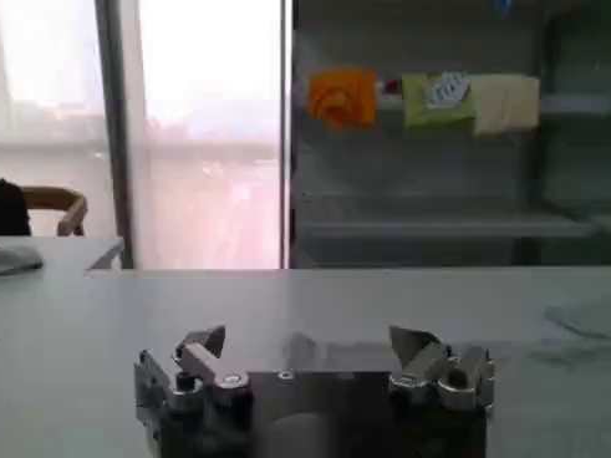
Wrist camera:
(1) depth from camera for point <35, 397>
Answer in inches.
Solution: around 13.8 in
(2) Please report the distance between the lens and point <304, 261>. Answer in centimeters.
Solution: around 156.9 cm
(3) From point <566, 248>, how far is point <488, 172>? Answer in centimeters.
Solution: around 37.8 cm
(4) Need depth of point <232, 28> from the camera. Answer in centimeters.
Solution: around 158.4 cm
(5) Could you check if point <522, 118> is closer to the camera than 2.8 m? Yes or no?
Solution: yes
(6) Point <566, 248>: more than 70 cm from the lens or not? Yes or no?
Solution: yes
